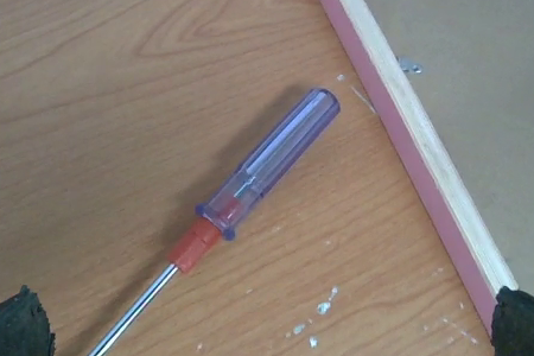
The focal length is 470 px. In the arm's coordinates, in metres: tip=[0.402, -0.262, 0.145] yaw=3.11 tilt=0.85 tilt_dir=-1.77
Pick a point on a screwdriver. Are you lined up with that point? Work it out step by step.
Screwdriver: pixel (265, 165)
Where the gripper would land if it went straight down: (219, 336)
Error right in the image ≈ 0.019 m
Error up in the image ≈ 0.078 m
Image right, in the arm's axes = (cos(yaw), sin(yaw)) = (cos(3.11), sin(3.11)) = (-1.000, 0.032)
Image up, in the arm's axes = (-sin(yaw), cos(yaw)) = (-0.032, -1.000)
Move = error right × image right + error up × image up = 0.019 × (-1.000, 0.032) + 0.078 × (-0.032, -1.000) = (-0.021, -0.077) m
Target = tip + move = (0.402, -0.262) + (-0.021, -0.077) = (0.381, -0.339) m
Length of the move = √((-0.021)² + (-0.077)²) = 0.080 m
Lined up (within 0.02 m)? 0.080 ≥ 0.02, so no
